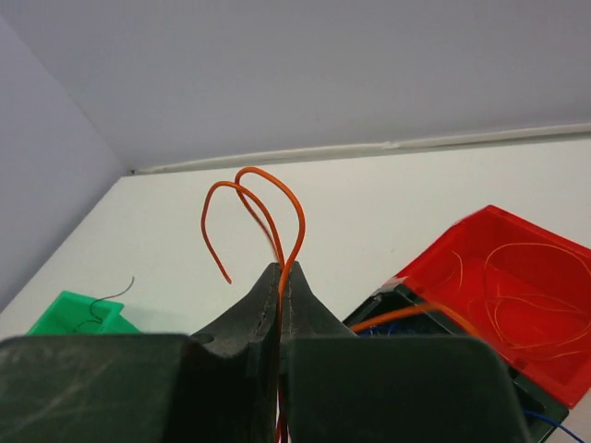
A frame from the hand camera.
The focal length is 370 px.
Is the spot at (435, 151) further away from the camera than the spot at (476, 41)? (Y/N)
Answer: Y
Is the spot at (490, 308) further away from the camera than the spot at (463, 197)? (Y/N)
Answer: N
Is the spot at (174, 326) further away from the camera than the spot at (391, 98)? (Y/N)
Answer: N
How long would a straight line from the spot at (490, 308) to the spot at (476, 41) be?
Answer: About 0.341 m
